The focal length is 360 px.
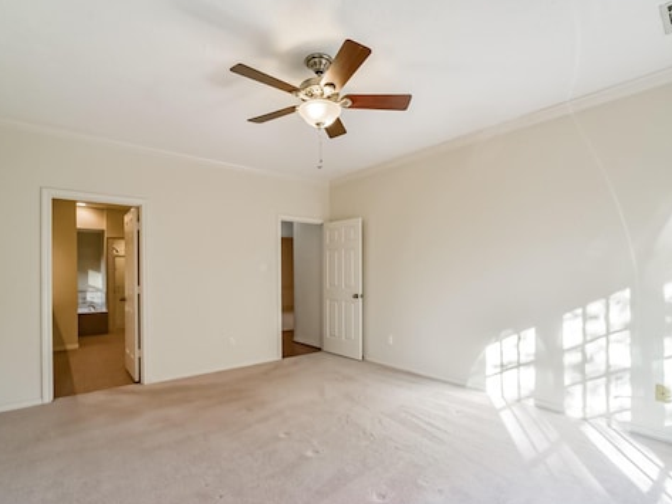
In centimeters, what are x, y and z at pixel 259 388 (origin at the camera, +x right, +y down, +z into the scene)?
(-84, 149, 386)

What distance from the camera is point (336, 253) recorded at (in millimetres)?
5495

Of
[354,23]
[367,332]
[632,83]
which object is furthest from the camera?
[367,332]

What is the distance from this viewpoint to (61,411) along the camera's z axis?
320 cm

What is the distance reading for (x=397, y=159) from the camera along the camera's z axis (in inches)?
186

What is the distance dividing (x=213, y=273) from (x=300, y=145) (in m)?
1.91

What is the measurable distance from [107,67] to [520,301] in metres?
3.92

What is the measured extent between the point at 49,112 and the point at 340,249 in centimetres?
362

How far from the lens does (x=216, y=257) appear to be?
4598mm

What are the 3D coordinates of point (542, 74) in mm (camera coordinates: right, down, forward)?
(1501, -1292, 2785)

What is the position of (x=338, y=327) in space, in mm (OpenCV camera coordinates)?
(32, 1138, 5416)

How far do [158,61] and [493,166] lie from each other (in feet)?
10.2

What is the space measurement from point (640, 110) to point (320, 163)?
10.4ft

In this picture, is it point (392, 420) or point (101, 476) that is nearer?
point (101, 476)

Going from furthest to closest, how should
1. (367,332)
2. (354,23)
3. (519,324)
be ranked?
(367,332) > (519,324) > (354,23)

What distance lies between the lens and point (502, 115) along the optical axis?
11.5 ft

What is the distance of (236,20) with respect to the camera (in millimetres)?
2085

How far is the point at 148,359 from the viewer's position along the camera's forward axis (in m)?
3.97

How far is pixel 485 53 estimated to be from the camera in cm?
248

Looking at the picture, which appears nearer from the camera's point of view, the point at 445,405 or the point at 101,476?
the point at 101,476

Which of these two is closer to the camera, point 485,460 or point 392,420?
point 485,460

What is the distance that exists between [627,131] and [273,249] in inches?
155

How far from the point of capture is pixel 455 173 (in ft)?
13.6
